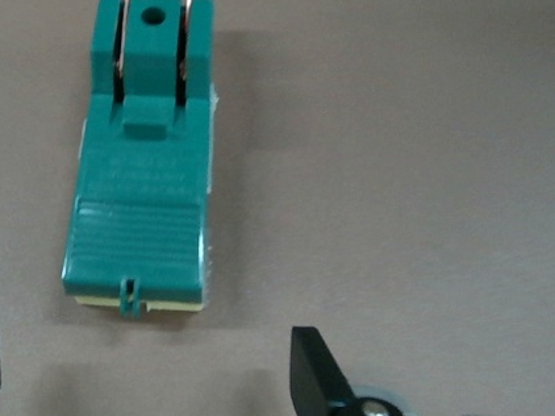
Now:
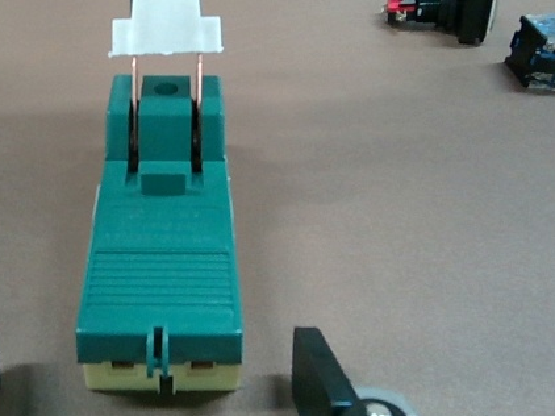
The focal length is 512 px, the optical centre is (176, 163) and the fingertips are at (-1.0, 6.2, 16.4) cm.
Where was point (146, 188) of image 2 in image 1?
[128, 134]
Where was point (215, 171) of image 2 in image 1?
[198, 109]
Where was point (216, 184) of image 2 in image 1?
[197, 125]
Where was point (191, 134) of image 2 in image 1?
[176, 68]
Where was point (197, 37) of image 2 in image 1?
out of view
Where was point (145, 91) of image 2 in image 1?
[133, 18]
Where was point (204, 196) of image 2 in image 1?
[184, 141]
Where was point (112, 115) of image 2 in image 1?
[97, 51]
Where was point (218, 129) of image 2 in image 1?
[204, 68]
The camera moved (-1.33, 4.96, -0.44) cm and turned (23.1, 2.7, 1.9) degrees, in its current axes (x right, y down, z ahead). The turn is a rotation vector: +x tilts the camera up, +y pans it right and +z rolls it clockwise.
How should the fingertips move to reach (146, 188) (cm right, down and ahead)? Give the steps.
Same point in image 1: (128, 134)
Lens distortion: small
With the camera's turn undone = (128, 134) rotated by (-23.1, -2.7, -1.9) degrees = (102, 351)
Parallax in y = 351 - 188 = 163 px
Pixels from centre = 351 - 163 = 188 px
Depth = (focal length * move down - pixels from centre * move ahead) / parallax = (512 * 4.96 - 188 * (-0.44)) / 163 = (2539.52 - (-82.72)) / 163 = 2622.24 / 163 = 16.1 cm
Right of the camera = (x - centre x) * depth / focal length = (146 - 176) * 16.1 / 512 = -0.9 cm
Down from the camera = (y - centre y) * depth / focal length = (188 - 163) * 16.1 / 512 = 0.8 cm
From the fingertips = (right, down, depth) - fingertips = (-0.9, 0.8, 16.1) - (-1.0, 6.2, 16.4) = (0.1, -5.4, -0.3) cm
If I closed now, would that point be between the fingertips? no
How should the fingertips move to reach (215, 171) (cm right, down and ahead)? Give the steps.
Same point in image 1: (198, 109)
Lens distortion: small
With the camera's turn undone = (198, 109) rotated by (-23.1, -2.7, -1.9) degrees = (176, 320)
Parallax in y = 320 - 171 = 149 px
Pixels from centre = 320 - 163 = 157 px
Depth = (focal length * move down - pixels from centre * move ahead) / parallax = (512 * 4.96 - 157 * (-0.44)) / 149 = (2539.52 - (-69.08)) / 149 = 2608.6 / 149 = 17.5 cm
Right of the camera = (x - centre x) * depth / focal length = (215 - 176) * 17.5 / 512 = 1.3 cm
Down from the camera = (y - centre y) * depth / focal length = (171 - 163) * 17.5 / 512 = 0.3 cm
From the fingertips = (right, down, depth) - fingertips = (1.3, 0.3, 17.5) - (-1.0, 6.2, 16.4) = (2.3, -5.9, 1.1) cm
If I closed now, would that point be between the fingertips? no
